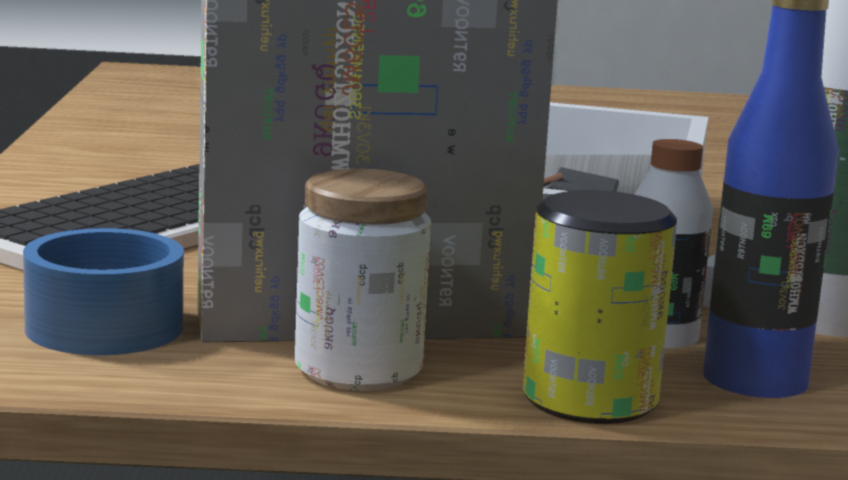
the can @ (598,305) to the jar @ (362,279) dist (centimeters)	12.5
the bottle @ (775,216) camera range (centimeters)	84.9
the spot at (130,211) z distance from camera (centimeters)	111.3
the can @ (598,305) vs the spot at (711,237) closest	can @ (598,305)
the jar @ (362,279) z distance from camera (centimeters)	83.1
